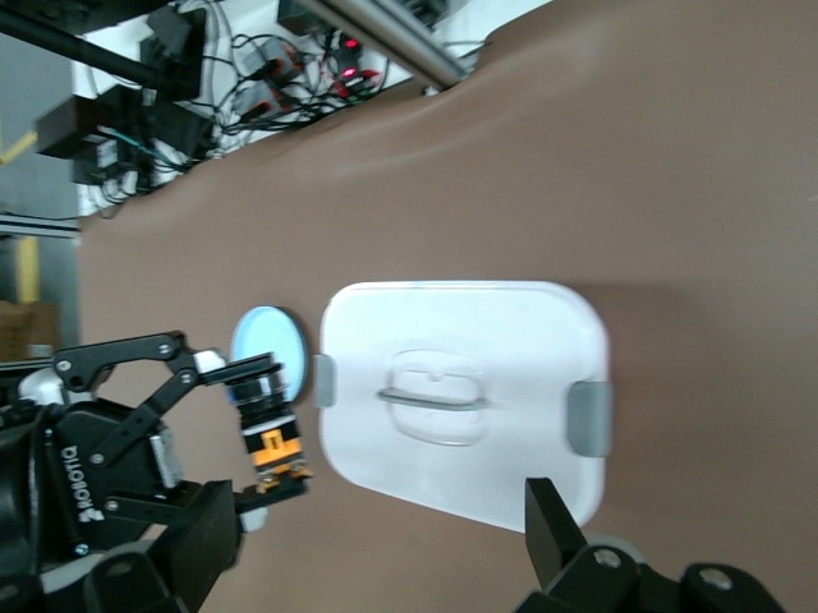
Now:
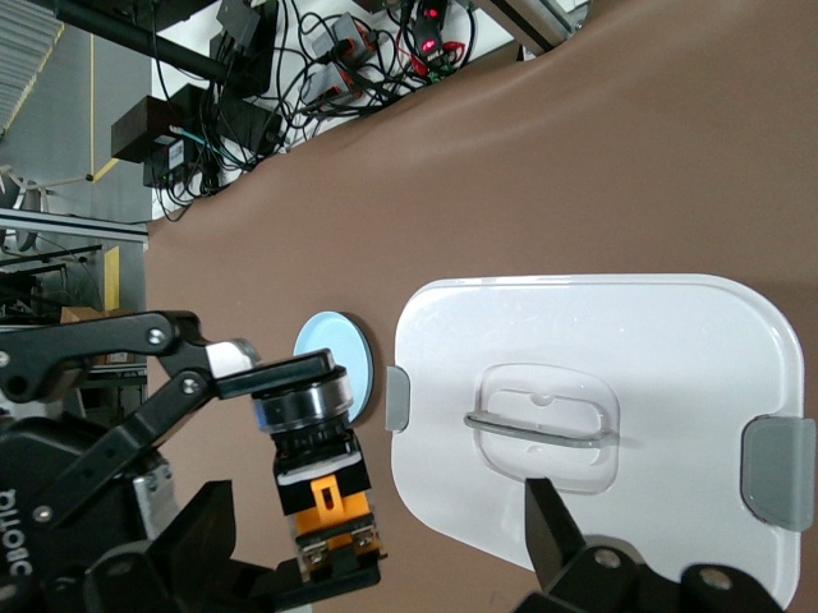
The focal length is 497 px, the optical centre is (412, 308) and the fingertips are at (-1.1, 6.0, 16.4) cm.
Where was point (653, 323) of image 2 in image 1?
[511, 318]
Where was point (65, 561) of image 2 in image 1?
[111, 488]
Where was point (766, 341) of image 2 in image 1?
[580, 330]
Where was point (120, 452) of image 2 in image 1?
[146, 420]
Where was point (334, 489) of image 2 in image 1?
[278, 437]
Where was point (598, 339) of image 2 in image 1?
[474, 330]
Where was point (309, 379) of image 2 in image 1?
[261, 372]
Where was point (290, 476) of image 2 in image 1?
[250, 430]
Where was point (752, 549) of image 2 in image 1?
[571, 474]
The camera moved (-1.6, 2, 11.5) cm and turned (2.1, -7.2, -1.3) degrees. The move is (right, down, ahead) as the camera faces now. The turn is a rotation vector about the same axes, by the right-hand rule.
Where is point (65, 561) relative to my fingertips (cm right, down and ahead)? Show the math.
In image 1: (111, 488)
Lens distortion: small
Corrected for the turn = (111, 488) rotated by (-2.1, 7.2, 1.3) degrees = (184, 491)
Disparity in x = 184 - 65 = 119 px
Pixels from centre = 184 - 412 = -228 px
Depth = (focal length × move right - pixels from centre × move ahead) / disparity = (497 × (-1.6) - (-228) × 11.5) / 119 = (-795.2 - (-2622)) / 119 = 1826.8 / 119 = 15.4 cm
Right of the camera ≈ -10.9 cm
Down from the camera ≈ 8.0 cm
From the fingertips = (right, down, depth) - fingertips = (-10.9, 8.0, 15.4) - (-1.1, 6.0, 16.4) = (-9.8, 2.0, -1.0) cm
Between the fingers? no
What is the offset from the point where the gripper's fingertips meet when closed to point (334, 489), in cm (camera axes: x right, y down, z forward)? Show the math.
In image 1: (278, 437)
Lens distortion: small
Corrected for the turn = (278, 437) rotated by (-2.1, 7.2, 1.3) degrees = (339, 451)
Disparity in y = 451 - 489 = -38 px
Pixels from centre = 451 - 308 = 143 px
Depth = (focal length × move down - pixels from centre × move ahead) / disparity = (497 × 2 - 143 × 11.5) / (-38) = (994 - 1644.5) / (-38) = -650.5 / (-38) = 17.1 cm
Right of the camera = (x - centre x) × depth / focal length = (334 - 412) × 17.1 / 497 = -2.7 cm
Down from the camera = (y - centre y) × depth / focal length = (489 - 308) × 17.1 / 497 = 6.2 cm
From the fingertips = (right, down, depth) - fingertips = (-2.7, 6.2, 17.1) - (-1.1, 6.0, 16.4) = (-1.6, 0.2, 0.7) cm
Between the fingers? maybe
